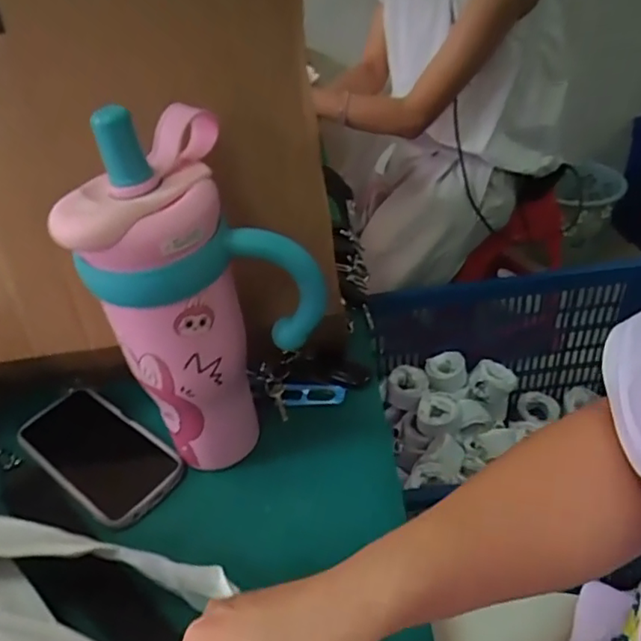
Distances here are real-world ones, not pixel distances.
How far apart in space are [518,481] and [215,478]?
0.27 meters

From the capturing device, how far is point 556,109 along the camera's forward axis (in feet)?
3.52

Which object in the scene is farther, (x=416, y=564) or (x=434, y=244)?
(x=434, y=244)

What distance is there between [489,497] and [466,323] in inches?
38.55

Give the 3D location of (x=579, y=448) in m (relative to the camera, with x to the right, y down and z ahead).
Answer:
(0.151, 0.075, 0.337)

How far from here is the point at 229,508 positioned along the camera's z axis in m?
0.47

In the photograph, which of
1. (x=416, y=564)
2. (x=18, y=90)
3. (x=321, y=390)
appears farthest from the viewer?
(x=321, y=390)

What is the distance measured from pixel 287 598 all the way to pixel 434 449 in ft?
3.02

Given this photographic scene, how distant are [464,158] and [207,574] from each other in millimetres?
930

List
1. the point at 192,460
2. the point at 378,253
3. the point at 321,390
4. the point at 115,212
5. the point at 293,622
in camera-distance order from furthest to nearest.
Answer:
the point at 378,253
the point at 321,390
the point at 192,460
the point at 115,212
the point at 293,622

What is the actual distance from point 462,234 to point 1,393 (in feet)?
2.93

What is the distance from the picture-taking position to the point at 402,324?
1239mm

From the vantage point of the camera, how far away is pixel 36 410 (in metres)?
0.59

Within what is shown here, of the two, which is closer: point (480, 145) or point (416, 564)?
point (416, 564)

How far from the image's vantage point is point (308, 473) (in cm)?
49.0

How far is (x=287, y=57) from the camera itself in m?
0.41

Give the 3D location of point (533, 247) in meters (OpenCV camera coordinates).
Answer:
(0.584, -0.198, 1.588)

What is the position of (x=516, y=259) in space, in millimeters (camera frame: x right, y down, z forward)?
(569, -178, 1683)

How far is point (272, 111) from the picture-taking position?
42.7 cm

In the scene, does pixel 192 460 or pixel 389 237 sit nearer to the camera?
pixel 192 460

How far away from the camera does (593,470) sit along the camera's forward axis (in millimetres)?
325

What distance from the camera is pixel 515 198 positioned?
116.6cm

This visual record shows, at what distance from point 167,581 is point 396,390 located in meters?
0.84
